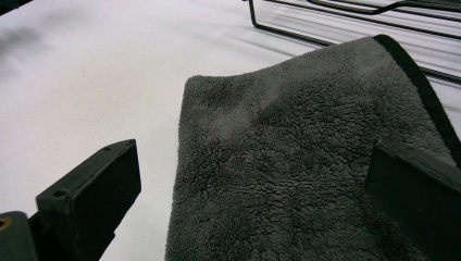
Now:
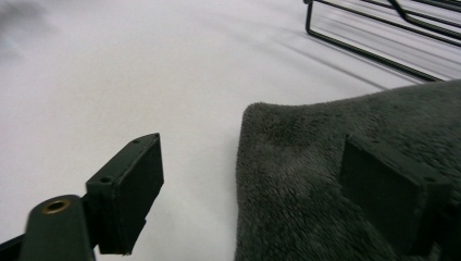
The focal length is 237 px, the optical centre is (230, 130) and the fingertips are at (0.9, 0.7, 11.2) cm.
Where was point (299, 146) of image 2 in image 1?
[228, 105]
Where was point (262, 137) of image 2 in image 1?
[197, 100]
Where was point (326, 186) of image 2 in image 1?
[244, 130]
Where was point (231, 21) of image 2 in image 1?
[193, 24]
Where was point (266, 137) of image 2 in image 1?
[201, 100]
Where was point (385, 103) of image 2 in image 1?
[293, 65]
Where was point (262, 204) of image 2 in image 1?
[192, 147]
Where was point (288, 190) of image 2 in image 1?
[214, 136]
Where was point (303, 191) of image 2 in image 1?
[226, 135]
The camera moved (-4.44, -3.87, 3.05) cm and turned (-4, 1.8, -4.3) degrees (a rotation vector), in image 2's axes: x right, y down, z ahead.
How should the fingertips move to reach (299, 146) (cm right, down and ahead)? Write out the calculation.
Same point in image 1: (228, 105)
Lens distortion: small
Without the rotation = (228, 105) rotated by (4, -1.8, 4.3) degrees = (223, 88)
Shift in x = 223 − 299 = -76 px
Pixels from centre = 223 − 230 = -7 px
Depth = (focal length × move right − pixels from centre × move ahead) / shift = (237 × (-4.44) − (-7) × 3.05) / (-76) = (-1052.28 − (-21.35)) / (-76) = -1030.93 / (-76) = 13.6 cm
Right of the camera = (x − centre x) × depth / focal length = (299 − 230) × 13.6 / 237 = 4.0 cm
Down from the camera = (y − centre y) × depth / focal length = (146 − 130) × 13.6 / 237 = 0.9 cm
From the fingertips = (right, down, depth) − fingertips = (4.0, 0.9, 13.6) − (0.9, 0.7, 11.2) = (3.1, 0.2, 2.4) cm
Between the fingers? no
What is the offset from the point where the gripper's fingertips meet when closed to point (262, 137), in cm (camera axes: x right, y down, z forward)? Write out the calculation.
Same point in image 1: (197, 100)
Lens distortion: small
Without the rotation = (197, 100) rotated by (4, -1.8, 4.3) degrees = (192, 80)
Shift in x = 192 − 262 = -70 px
Pixels from centre = 192 − 230 = -38 px
Depth = (focal length × move right − pixels from centre × move ahead) / shift = (237 × (-4.44) − (-38) × 3.05) / (-70) = (-1052.28 − (-115.9)) / (-70) = -936.38 / (-70) = 13.4 cm
Right of the camera = (x − centre x) × depth / focal length = (262 − 230) × 13.4 / 237 = 1.8 cm
Down from the camera = (y − centre y) × depth / focal length = (137 − 130) × 13.4 / 237 = 0.4 cm
From the fingertips = (right, down, depth) − fingertips = (1.8, 0.4, 13.4) − (0.9, 0.7, 11.2) = (0.9, -0.3, 2.2) cm
Between the fingers? no
